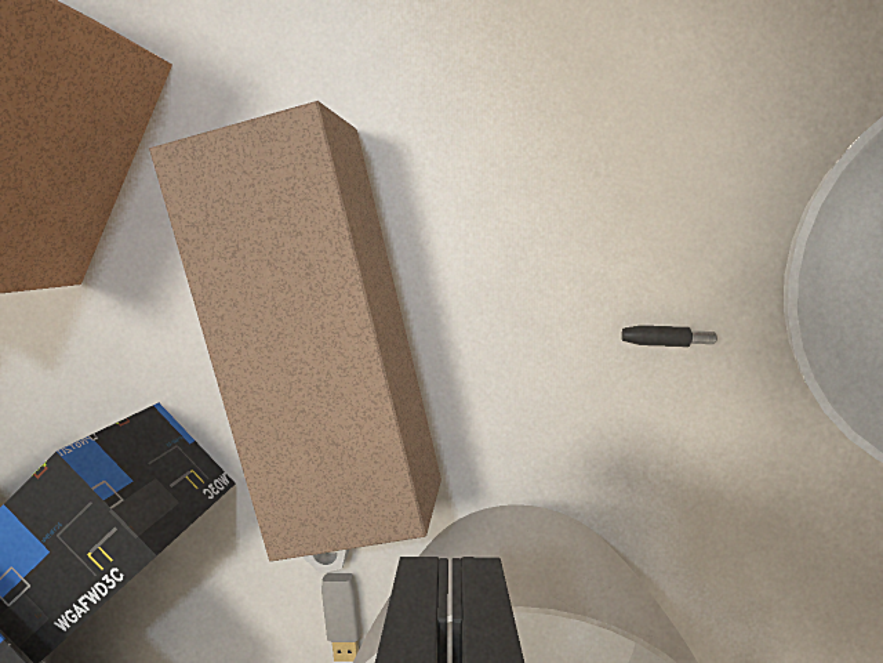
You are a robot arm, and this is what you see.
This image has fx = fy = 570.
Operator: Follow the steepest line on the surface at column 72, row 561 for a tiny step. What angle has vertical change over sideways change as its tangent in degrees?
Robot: 0
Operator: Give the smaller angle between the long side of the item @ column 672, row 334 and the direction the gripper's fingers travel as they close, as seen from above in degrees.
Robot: 1
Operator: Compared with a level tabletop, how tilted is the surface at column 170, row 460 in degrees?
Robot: 90
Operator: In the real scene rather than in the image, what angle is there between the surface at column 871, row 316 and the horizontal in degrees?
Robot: 0
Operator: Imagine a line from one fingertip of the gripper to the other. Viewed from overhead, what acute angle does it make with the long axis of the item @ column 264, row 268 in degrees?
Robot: 77
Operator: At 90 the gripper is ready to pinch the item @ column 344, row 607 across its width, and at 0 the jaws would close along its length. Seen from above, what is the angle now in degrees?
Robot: 86
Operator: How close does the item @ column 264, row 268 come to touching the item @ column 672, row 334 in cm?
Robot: 9.2
